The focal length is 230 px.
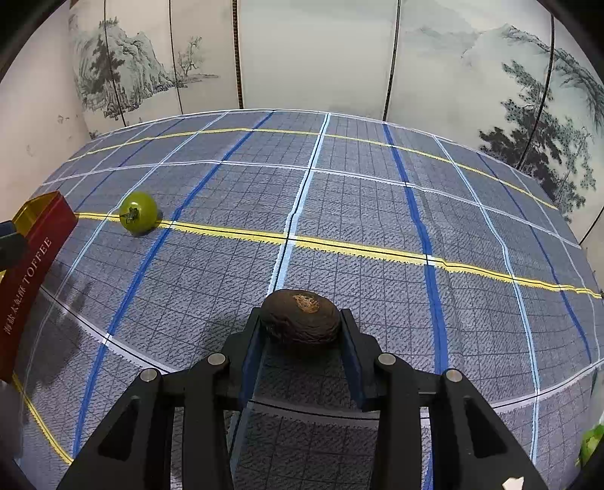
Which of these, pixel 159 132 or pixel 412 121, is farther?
pixel 412 121

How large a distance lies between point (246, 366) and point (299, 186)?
0.573ft

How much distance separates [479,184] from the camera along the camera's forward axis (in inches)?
9.66

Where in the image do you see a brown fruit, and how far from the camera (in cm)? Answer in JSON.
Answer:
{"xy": [301, 317], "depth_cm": 10.1}

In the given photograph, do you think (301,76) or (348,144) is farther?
(301,76)

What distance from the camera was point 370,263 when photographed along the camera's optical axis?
6.10 inches

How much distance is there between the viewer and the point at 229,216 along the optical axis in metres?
0.184

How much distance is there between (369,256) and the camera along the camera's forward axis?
0.159m

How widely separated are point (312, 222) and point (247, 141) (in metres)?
0.186

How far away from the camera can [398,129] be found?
1.145ft

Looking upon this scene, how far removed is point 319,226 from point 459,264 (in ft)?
0.391

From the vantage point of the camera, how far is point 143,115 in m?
0.920

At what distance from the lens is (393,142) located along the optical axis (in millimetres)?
301

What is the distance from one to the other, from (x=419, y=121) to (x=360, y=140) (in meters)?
0.484

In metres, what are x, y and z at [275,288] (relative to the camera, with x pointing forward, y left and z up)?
(0.142, 0.015, -0.020)

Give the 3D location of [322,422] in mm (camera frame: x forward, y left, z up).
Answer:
(92, -11, -82)

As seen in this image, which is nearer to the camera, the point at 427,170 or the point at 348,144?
the point at 427,170

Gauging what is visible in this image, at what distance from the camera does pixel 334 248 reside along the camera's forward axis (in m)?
0.164
